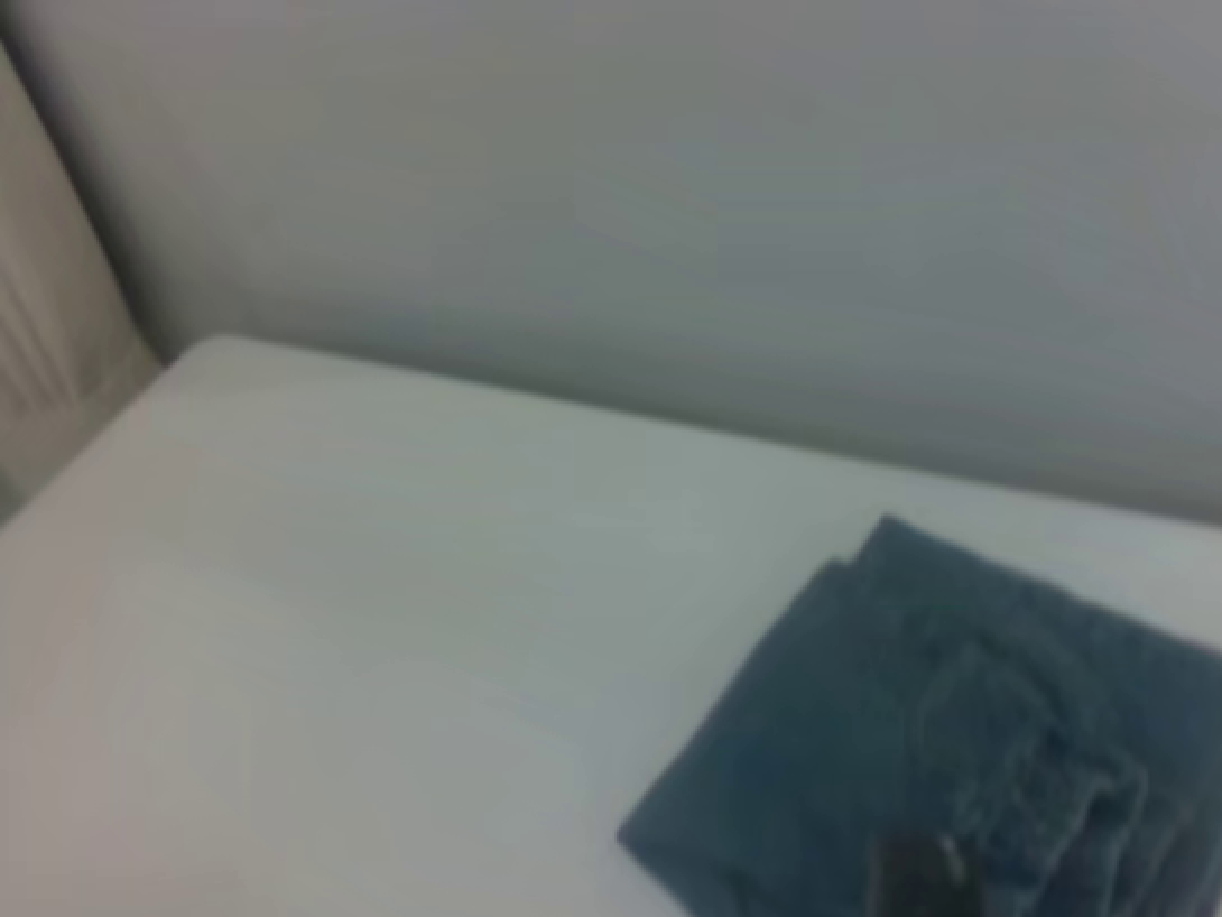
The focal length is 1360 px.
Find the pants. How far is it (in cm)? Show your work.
Location: (898, 765)
Edge pixels: (715, 709), (1218, 906)
Size in the image = √((1218 − 715)² + (906 − 709)²) = 540 px
Physical size ≈ 27.2 cm
Distance = focal length × physical size ÷ size in the image = 1360 × 27.2 ÷ 540 = 68.5 cm
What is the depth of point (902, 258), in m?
0.866
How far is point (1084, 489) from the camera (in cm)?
93.4
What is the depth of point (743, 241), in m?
0.903
